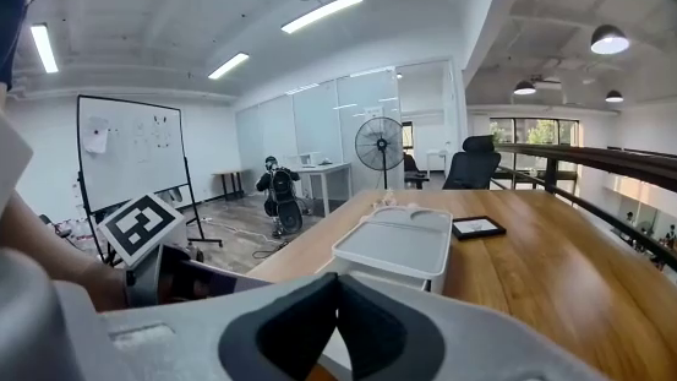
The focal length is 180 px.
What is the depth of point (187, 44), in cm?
252.3
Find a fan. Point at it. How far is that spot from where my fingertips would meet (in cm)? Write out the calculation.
Where the fingertips would meet: at (322, 270), depth ~ 10.7 cm
Fan: at (377, 140), depth ~ 268.8 cm
Ahead = object depth - fingertip depth = 268.8 - 10.7 = 258.1 cm
Right of the fingertips ~ 66.6 cm
Down from the fingertips ~ -70.4 cm
Distance = sqrt(ahead**2 + right**2 + down**2) = sqrt(258.1**2 + 66.6**2 + (-70.4)**2) = 275.7 cm
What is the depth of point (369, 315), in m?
0.07
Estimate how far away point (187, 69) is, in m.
3.30
